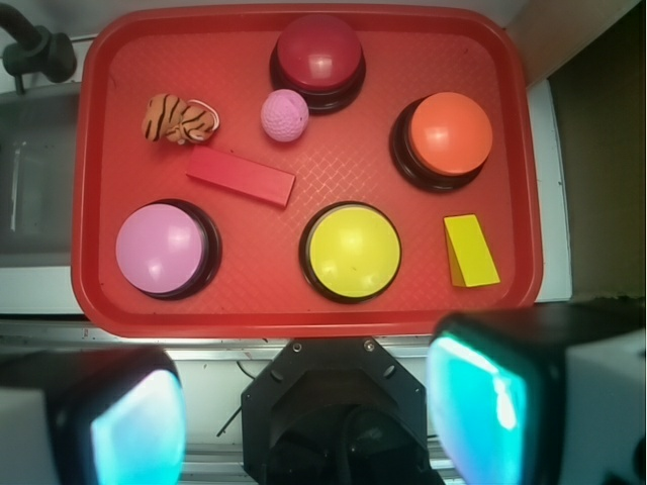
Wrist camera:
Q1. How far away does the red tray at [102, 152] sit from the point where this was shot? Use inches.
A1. 11.8

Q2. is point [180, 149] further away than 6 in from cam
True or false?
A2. true

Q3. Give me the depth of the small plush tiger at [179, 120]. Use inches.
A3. 10.9

